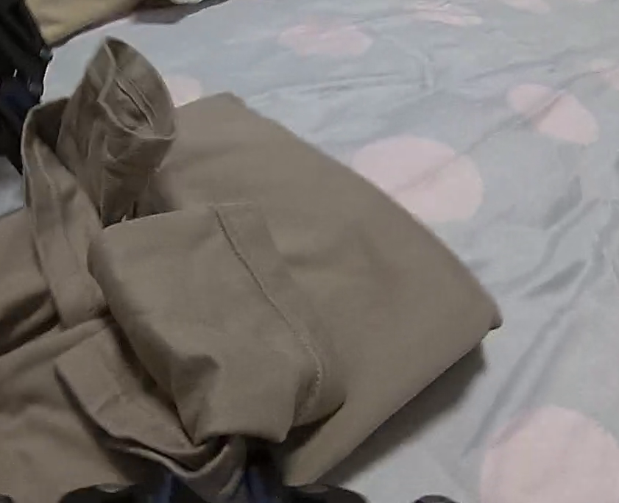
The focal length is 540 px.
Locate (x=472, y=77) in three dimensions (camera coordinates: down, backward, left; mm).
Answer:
(-134, -397, -126)

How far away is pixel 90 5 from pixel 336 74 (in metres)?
0.24

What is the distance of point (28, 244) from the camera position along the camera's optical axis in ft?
0.72

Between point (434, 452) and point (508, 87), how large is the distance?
30.2 cm

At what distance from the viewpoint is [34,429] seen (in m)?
0.15

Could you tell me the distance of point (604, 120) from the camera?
0.38 meters

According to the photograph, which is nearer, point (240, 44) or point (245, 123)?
point (245, 123)

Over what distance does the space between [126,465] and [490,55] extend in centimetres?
41.8

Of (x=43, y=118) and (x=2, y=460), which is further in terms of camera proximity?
(x=43, y=118)

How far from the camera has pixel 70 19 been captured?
0.43 metres

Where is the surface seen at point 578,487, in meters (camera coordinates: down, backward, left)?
(0.085, -0.183, -0.108)

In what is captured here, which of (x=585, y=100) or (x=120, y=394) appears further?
(x=585, y=100)

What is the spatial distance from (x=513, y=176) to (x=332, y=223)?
14.6 cm

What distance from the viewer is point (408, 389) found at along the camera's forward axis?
16.3cm

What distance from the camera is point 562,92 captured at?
399 mm

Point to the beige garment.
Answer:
(223, 293)

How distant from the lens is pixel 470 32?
46.3cm
